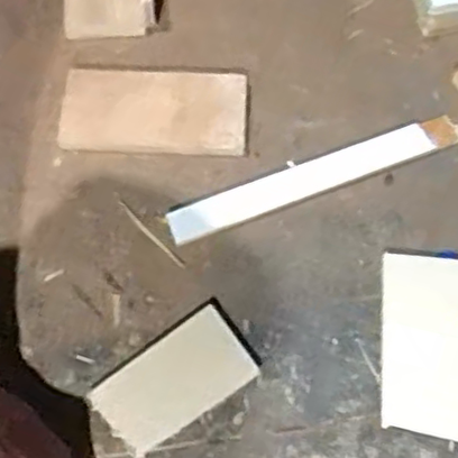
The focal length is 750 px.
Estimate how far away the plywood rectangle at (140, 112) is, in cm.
63.5
